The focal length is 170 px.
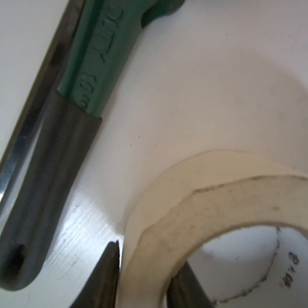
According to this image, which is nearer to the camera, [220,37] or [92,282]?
[92,282]

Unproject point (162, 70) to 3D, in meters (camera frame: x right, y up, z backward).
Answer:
(0.004, 0.039, -0.087)

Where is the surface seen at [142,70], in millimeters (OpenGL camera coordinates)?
(-6, 39, -86)

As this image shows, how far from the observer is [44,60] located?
78 millimetres

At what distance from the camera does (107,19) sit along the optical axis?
2.69 inches

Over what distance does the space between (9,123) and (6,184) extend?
0.031m

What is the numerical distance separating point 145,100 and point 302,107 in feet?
0.270

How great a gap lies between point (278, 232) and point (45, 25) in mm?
165

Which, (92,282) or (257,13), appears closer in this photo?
(92,282)

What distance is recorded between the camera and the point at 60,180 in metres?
0.082

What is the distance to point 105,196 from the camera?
0.098 meters

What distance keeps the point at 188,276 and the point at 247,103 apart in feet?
0.269

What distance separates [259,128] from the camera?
0.096 meters

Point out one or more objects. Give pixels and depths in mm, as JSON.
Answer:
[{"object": "green-handled metal implement", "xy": [94, 67], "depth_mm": 73}]

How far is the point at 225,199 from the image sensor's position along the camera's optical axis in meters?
0.063

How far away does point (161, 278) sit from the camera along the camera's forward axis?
67mm

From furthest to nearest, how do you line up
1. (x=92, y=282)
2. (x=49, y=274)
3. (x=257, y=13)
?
(x=49, y=274) → (x=257, y=13) → (x=92, y=282)

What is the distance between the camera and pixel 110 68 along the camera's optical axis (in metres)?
0.074
